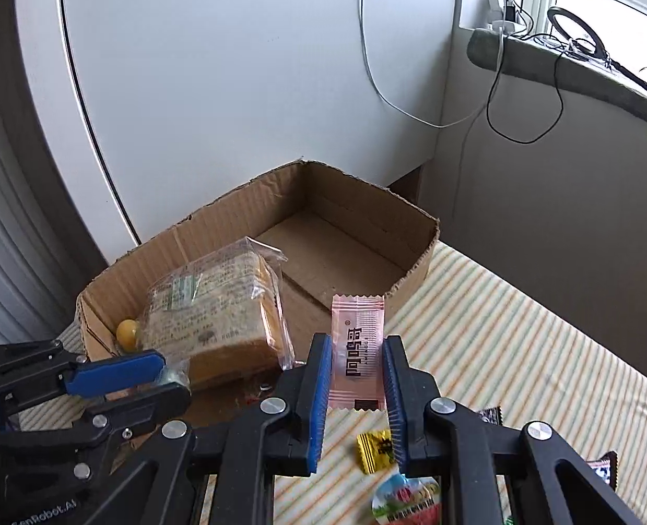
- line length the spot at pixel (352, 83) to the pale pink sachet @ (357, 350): 39.4 centimetres
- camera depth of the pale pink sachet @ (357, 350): 11.8 centimetres
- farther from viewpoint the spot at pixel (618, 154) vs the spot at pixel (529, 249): the spot at pixel (529, 249)
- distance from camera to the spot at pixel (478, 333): 23.4 centimetres
